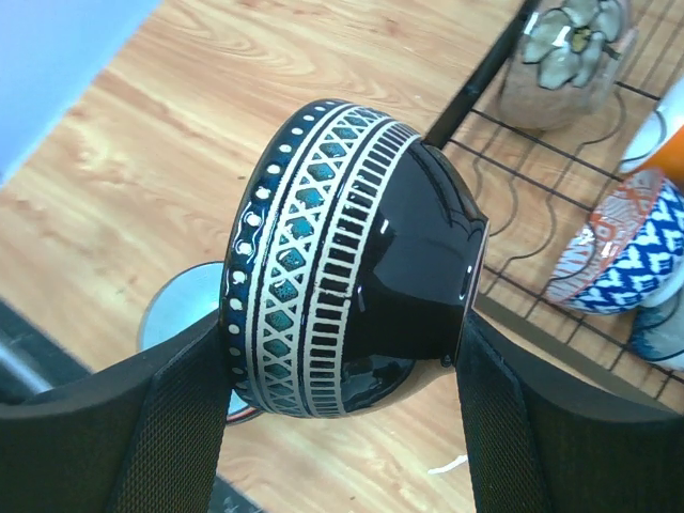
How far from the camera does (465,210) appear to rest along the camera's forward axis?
13.2 cm

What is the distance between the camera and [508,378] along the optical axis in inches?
3.56

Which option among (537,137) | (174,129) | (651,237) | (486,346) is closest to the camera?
(486,346)

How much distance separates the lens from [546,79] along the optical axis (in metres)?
0.324

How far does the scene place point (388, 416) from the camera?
1.229 ft

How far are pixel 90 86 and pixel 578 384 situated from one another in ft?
2.053

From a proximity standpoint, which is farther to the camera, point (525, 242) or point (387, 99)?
point (387, 99)

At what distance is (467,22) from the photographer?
0.484 meters

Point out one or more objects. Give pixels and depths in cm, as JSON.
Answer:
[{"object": "dark glossy bowl", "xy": [355, 257], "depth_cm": 11.5}]

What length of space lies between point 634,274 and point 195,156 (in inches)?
16.49

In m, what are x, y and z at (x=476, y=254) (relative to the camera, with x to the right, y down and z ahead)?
(0.039, 0.000, 0.130)

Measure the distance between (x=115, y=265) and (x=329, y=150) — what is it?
0.415 meters

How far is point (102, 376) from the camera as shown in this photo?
91mm

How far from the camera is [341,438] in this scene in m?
0.376

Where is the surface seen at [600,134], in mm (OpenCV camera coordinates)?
(242, -115, 416)

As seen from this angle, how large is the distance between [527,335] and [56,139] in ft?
1.783

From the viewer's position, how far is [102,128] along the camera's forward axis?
1.743ft

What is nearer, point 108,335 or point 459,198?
point 459,198
